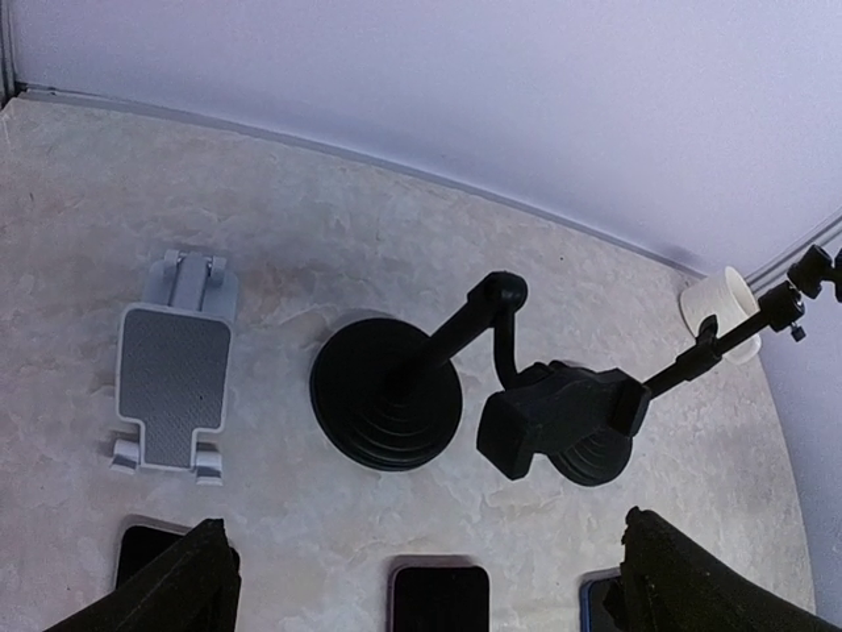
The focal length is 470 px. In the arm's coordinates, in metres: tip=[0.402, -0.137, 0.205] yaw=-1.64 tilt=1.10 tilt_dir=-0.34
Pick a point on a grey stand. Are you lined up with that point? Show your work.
Grey stand: pixel (171, 382)
Where the gripper would land if lowered vertically: (279, 567)
Error right in the picture ≈ -0.077 m
Error up in the picture ≈ 0.089 m
Picture right, in the arm's axes = (cos(yaw), sin(yaw)) = (cos(-1.64), sin(-1.64)) = (-0.069, -0.998)
Picture up, in the arm's axes = (-sin(yaw), cos(yaw)) = (0.998, -0.069)
Move = error right × picture right + error up × picture up = -0.077 × (-0.069, -0.998) + 0.089 × (0.998, -0.069) = (0.094, 0.071) m
Goal = tip + move = (0.402, -0.137) + (0.094, 0.071) = (0.496, -0.066) m
Length of the move = √(0.094² + 0.071²) = 0.118 m
Lined up (within 0.02 m)? 0.118 ≥ 0.02, so no
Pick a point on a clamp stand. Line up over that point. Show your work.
Clamp stand: pixel (384, 393)
Where the gripper would land if lowered vertically: (279, 567)
Error right in the picture ≈ 0.059 m
Error up in the picture ≈ 0.120 m
Picture right, in the arm's axes = (cos(yaw), sin(yaw)) = (cos(-1.64), sin(-1.64)) = (-0.069, -0.998)
Picture up, in the arm's axes = (-sin(yaw), cos(yaw)) = (0.998, -0.069)
Move = error right × picture right + error up × picture up = 0.059 × (-0.069, -0.998) + 0.120 × (0.998, -0.069) = (0.116, -0.067) m
Goal = tip + move = (0.402, -0.137) + (0.116, -0.067) = (0.518, -0.204) m
Length of the move = √(0.116² + (-0.067)²) = 0.134 m
Lined up before moving (within 0.02 m)? 0.134 ≥ 0.02, so no
